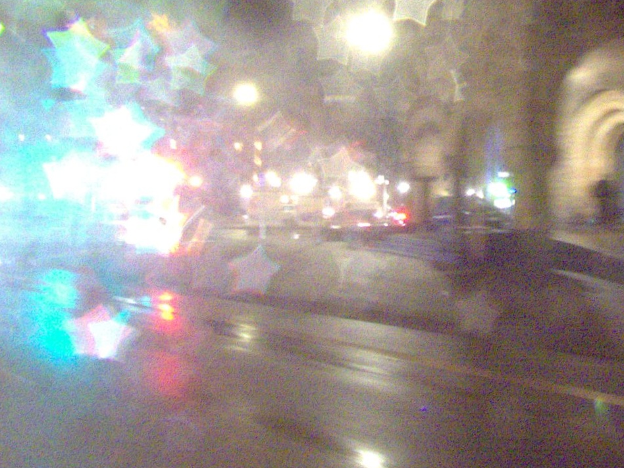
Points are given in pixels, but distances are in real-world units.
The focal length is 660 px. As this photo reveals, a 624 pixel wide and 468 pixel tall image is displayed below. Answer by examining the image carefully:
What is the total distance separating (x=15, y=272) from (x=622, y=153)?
17115 millimetres

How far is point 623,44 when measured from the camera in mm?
15525

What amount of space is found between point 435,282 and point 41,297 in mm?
6512

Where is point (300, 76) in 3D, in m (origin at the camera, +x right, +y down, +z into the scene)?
(-1.19, -18.20, 77.75)

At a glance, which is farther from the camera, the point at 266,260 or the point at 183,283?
the point at 266,260

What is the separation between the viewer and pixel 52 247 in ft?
88.1

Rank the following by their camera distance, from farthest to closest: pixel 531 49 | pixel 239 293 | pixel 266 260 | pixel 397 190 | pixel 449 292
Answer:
pixel 397 190 > pixel 266 260 > pixel 531 49 > pixel 239 293 > pixel 449 292

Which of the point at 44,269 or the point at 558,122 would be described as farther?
the point at 44,269

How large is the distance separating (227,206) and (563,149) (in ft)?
197

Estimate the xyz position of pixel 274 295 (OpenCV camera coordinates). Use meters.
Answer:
(-0.57, 0.94, 10.71)

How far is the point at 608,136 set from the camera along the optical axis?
19.5 m

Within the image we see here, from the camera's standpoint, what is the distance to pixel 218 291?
39.1 feet

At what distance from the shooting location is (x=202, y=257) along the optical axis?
1792 cm

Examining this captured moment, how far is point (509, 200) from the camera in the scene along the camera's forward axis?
1443 cm

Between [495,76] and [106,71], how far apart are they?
13.3 metres

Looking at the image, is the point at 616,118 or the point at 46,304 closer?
the point at 46,304

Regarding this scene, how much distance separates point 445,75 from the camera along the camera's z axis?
17431 mm

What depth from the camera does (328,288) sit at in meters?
11.0

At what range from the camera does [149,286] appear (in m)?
13.5

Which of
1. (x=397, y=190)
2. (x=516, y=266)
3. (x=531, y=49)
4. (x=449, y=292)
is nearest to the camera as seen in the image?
(x=449, y=292)

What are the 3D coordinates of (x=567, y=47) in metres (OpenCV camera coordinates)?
(5.78, -4.09, 14.09)

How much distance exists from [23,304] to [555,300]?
7.84 meters

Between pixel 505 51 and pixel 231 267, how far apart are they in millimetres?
7916
